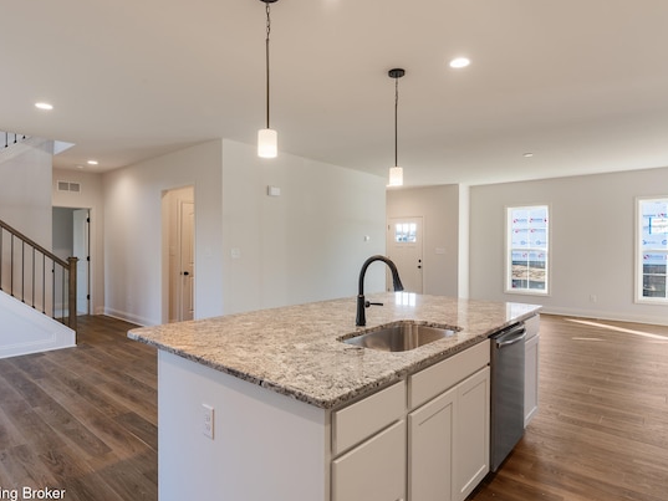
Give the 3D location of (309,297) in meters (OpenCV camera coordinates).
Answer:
(-0.37, 0.70, 5.97)

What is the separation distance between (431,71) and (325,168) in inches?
132

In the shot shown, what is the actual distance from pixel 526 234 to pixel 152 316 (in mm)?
6815

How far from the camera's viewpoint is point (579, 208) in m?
7.27

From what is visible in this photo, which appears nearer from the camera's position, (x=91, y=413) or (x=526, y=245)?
(x=91, y=413)

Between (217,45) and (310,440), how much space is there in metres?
2.44

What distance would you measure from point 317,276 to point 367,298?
3005mm

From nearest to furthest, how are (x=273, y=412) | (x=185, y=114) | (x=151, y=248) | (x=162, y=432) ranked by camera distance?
(x=273, y=412), (x=162, y=432), (x=185, y=114), (x=151, y=248)

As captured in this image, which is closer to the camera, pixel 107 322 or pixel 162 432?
pixel 162 432

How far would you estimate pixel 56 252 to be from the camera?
7449 mm

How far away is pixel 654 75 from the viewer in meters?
3.09

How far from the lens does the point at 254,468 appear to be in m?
1.38

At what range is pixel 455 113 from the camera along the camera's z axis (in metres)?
3.95

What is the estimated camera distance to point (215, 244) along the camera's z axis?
15.8 ft

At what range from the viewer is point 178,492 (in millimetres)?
1715

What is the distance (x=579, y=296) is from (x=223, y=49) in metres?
7.18

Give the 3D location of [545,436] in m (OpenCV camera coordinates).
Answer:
(1.42, 1.25, 2.77)

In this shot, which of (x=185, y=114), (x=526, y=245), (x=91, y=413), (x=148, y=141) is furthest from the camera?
(x=526, y=245)

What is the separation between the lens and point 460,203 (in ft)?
27.1

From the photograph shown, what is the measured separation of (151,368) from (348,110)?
3.18m

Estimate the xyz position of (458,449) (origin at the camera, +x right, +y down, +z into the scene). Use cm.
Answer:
(57, 91, 188)

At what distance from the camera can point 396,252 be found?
30.2ft

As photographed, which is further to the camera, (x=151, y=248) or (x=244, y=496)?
(x=151, y=248)
